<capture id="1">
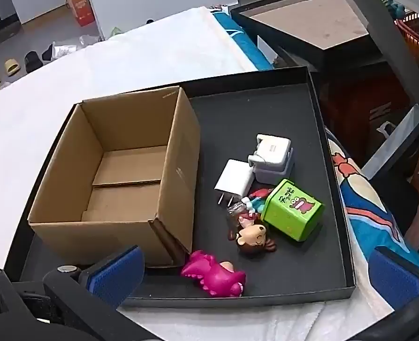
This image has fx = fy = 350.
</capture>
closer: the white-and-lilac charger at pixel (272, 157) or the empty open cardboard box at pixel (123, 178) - The white-and-lilac charger.
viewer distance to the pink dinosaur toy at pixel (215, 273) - 32.5cm.
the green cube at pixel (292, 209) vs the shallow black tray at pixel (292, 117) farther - The shallow black tray.
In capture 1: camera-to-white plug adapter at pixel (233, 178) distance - 40.9cm.
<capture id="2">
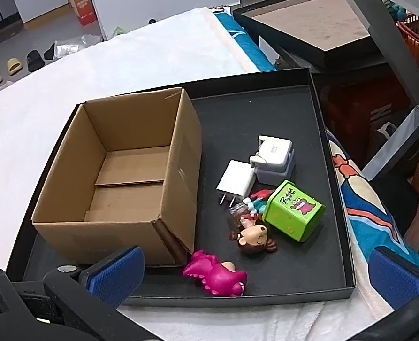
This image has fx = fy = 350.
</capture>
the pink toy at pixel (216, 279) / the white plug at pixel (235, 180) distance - 12.9cm.
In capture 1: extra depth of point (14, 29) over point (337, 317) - 241.9cm.
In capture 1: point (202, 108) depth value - 53.0cm.
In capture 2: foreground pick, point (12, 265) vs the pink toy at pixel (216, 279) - The pink toy at pixel (216, 279).
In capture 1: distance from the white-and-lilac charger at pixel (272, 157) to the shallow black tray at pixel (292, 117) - 11.8cm.
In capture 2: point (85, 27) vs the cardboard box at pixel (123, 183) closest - The cardboard box at pixel (123, 183).
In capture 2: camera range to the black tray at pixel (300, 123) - 47.2cm.
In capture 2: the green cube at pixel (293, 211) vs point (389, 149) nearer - The green cube at pixel (293, 211).
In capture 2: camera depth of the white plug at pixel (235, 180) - 41.1cm.
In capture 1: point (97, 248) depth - 33.6cm.
